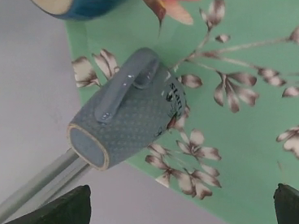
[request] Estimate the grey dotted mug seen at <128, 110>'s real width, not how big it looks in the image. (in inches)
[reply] 2.3 inches.
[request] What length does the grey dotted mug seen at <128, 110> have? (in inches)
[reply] 4.0 inches.
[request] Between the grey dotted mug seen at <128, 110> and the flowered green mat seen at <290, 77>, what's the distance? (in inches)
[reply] 4.7 inches.
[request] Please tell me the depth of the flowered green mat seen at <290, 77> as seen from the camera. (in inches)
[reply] 8.3 inches.
